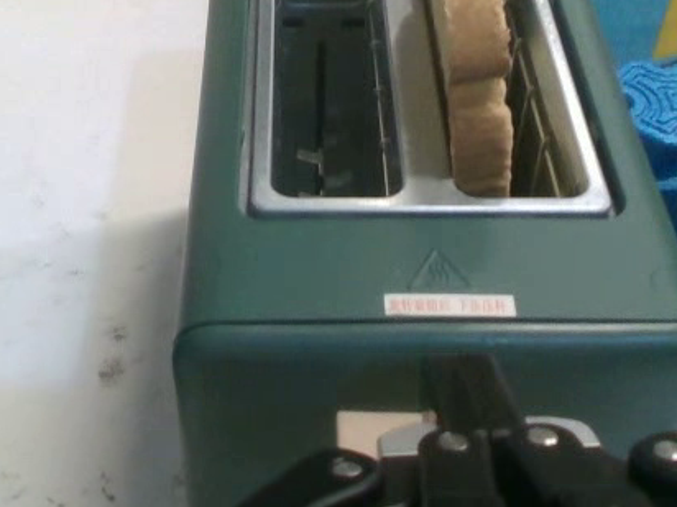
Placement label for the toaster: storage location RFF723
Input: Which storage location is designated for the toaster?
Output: The designated storage location for the toaster is RFF723.
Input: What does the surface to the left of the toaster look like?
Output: A white surface with dark marks
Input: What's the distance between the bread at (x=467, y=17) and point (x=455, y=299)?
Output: about 6.7 cm
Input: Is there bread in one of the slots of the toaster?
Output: Yes, there is bread in one of the toaster's slots.
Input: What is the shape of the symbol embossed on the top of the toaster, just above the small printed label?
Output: A triangle
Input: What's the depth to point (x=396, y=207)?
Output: about 24.9 cm
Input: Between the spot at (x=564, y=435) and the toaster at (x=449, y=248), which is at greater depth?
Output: the toaster
